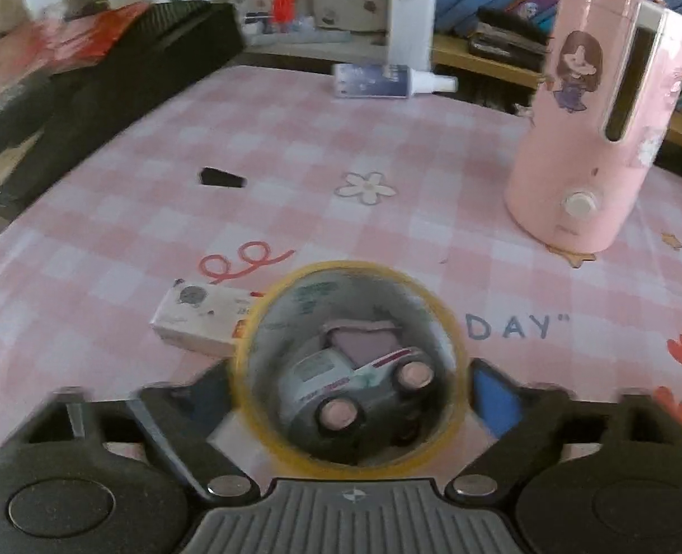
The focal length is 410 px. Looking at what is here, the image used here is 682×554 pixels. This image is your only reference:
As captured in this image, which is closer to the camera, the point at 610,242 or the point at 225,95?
the point at 610,242

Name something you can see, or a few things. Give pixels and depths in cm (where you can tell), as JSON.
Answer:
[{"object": "spray bottle", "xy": [389, 81], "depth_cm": 35.6}, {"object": "black wedge", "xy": [221, 178], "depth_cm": 27.4}, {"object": "yellow tape roll", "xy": [350, 271]}, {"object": "pink humidifier", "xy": [596, 135], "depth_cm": 17.7}, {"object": "small white box", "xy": [198, 316], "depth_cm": 18.4}, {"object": "small toy car", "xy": [356, 380], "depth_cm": 12.0}]

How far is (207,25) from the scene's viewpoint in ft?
1.331

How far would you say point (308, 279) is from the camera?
0.466 feet

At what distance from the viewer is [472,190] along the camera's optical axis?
277mm

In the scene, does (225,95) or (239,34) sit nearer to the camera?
(225,95)

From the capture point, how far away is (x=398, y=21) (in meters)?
0.349

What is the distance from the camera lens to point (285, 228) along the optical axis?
247 millimetres

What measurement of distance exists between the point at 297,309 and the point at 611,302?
0.189m

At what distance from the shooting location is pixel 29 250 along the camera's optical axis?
231 millimetres

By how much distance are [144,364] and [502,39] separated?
16.87 inches

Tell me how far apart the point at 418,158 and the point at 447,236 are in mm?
86

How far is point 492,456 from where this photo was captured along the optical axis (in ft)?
0.212

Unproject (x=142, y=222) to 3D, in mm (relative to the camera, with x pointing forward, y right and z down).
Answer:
(249, -129, -35)

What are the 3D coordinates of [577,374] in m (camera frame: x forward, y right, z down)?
(0.180, 0.117, 0.050)

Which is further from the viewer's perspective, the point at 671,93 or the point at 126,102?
the point at 126,102

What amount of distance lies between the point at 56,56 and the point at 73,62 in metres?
0.050

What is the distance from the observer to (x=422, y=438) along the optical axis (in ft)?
0.373
